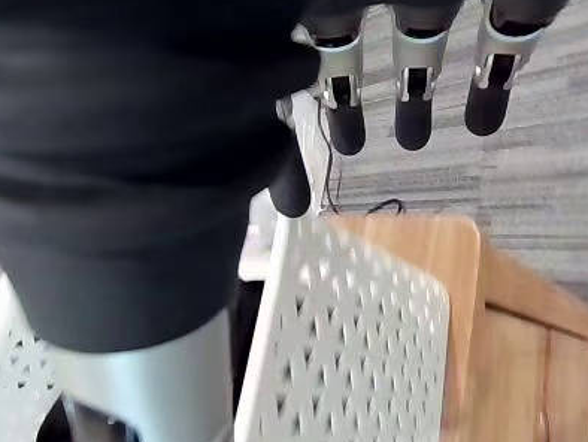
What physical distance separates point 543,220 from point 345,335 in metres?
0.682

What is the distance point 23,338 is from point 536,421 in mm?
415

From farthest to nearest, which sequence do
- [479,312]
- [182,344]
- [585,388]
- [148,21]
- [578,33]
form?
1. [578,33]
2. [585,388]
3. [479,312]
4. [182,344]
5. [148,21]

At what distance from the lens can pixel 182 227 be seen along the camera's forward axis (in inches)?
2.38

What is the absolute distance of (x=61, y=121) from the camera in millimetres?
50

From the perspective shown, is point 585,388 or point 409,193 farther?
point 409,193

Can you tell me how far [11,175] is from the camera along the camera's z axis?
5.6 centimetres

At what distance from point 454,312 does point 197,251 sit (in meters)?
0.254

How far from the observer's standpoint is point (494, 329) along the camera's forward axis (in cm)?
31.5

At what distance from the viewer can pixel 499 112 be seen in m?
0.164

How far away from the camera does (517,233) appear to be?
2.599 feet

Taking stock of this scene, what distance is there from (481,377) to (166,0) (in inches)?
12.05

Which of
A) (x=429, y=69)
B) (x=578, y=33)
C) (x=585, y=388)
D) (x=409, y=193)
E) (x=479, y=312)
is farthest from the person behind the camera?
(x=409, y=193)

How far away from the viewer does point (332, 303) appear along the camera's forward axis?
0.680ft

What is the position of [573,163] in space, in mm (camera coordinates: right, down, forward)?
(474, -98, 755)

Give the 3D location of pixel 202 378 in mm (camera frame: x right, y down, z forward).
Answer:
(-15, 26, 79)

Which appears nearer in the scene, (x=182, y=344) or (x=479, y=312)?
(x=182, y=344)

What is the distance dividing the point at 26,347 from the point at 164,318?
35.9 centimetres

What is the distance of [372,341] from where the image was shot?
0.230 m

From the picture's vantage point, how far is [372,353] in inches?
9.04

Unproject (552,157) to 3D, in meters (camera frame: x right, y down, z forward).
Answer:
(0.455, -0.112, 0.787)

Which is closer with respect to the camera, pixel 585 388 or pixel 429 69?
pixel 429 69

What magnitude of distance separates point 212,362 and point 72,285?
2.5 centimetres
